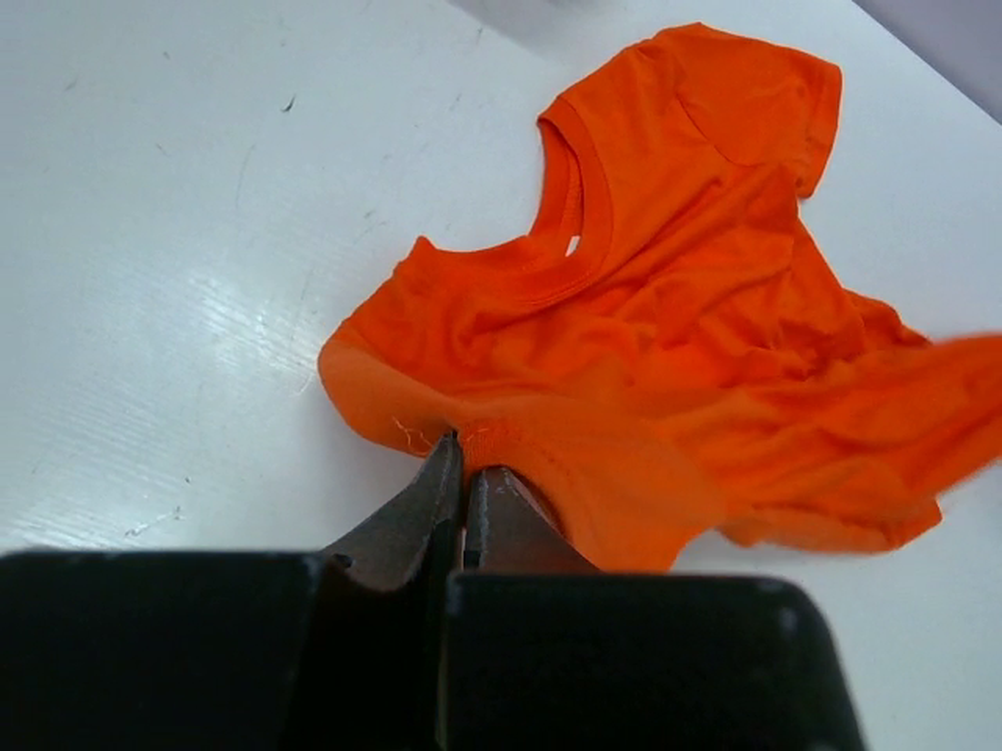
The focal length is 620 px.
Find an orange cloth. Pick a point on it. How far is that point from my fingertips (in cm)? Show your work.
Where the fingertips would meet: pixel (474, 452), depth ≈ 14.9 cm
Orange cloth: pixel (680, 374), depth ≈ 41.7 cm
Forward = object depth - fingertip depth = 41.7 - 14.9 = 26.8 cm
Right of the fingertips ≈ 12.9 cm
Down from the fingertips ≈ -2.1 cm
Distance = sqrt(forward^2 + right^2 + down^2) = sqrt(26.8^2 + 12.9^2 + (-2.1)^2) = 29.8 cm
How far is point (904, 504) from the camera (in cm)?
44.7
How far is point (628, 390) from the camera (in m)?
0.40
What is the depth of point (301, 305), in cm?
35.1
